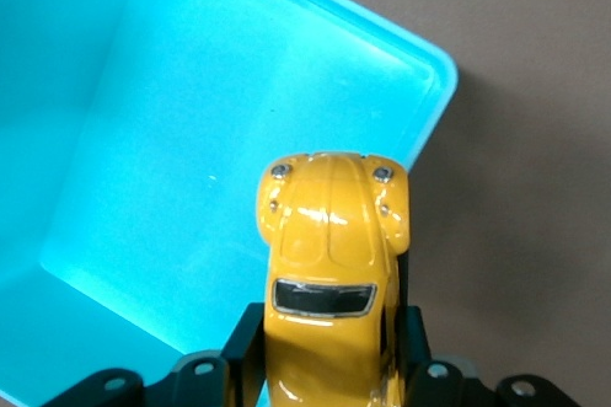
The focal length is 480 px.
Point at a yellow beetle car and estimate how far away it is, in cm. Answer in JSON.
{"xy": [332, 209], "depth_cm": 13.9}
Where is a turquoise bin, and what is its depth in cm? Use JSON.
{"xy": [150, 59], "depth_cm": 34.6}
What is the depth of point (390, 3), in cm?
31.4
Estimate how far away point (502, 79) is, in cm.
31.2
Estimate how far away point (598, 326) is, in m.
0.334
